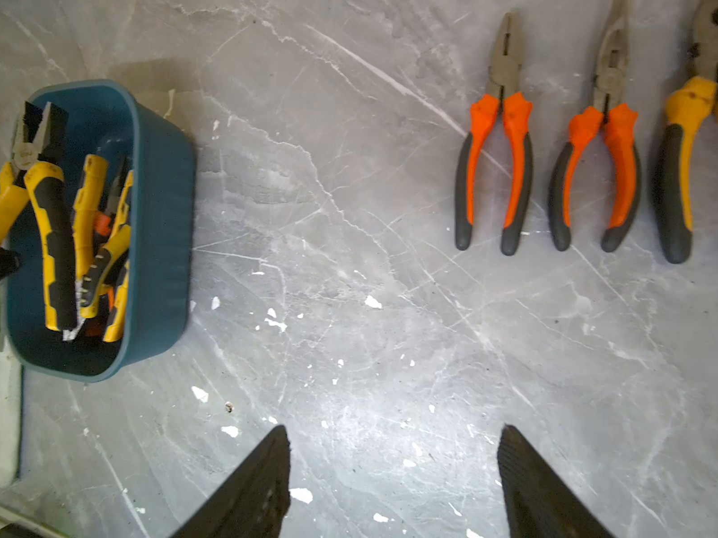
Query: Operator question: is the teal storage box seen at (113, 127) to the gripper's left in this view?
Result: yes
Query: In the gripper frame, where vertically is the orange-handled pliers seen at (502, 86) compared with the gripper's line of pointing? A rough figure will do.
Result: 101 millimetres up
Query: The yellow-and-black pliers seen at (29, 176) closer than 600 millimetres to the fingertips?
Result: yes
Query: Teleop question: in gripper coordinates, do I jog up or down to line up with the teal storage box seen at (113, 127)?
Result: up
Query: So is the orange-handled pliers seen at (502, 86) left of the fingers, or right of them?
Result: right
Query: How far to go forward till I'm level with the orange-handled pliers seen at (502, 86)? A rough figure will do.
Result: 199 millimetres
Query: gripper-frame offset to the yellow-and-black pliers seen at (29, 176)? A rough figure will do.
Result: 277 millimetres left / 44 millimetres up / 173 millimetres forward
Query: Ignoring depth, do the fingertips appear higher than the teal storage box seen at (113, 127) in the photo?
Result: no
